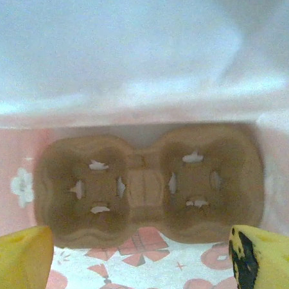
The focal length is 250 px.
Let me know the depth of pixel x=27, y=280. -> Maybe 7 cm.
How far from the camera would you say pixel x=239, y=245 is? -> I'd say 9 cm.
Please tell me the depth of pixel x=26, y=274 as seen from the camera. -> Around 7 cm.
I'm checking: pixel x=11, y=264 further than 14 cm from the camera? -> No.
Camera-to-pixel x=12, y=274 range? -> The camera is 7 cm from pixel x=12, y=274.
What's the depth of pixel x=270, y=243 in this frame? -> It's about 8 cm away.
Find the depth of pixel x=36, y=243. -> Around 8 cm.
